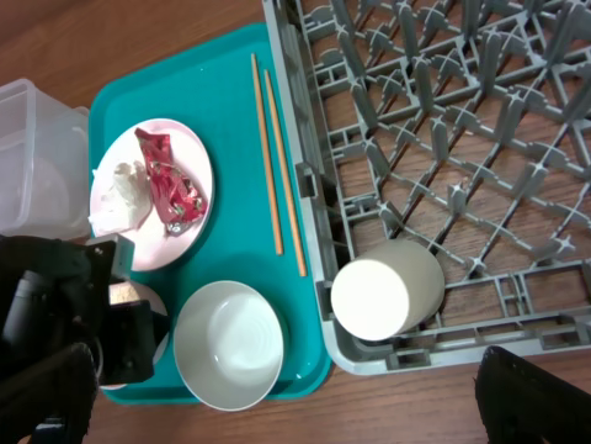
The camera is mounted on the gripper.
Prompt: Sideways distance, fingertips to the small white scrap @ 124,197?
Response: 190 mm left or so.

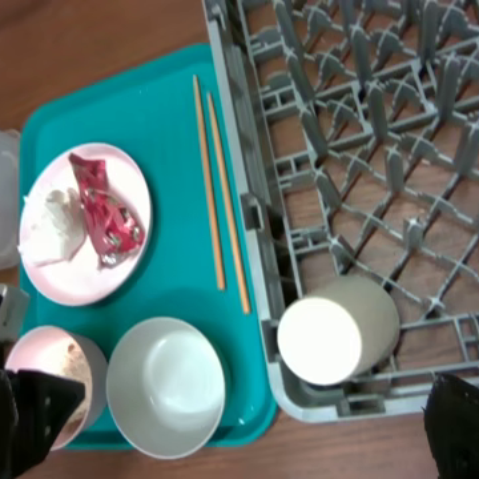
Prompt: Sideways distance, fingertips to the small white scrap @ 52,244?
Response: 190 mm left or so.

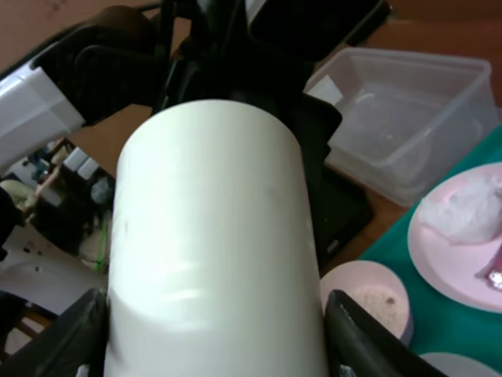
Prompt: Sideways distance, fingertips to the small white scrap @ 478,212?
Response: 280 mm right or so.

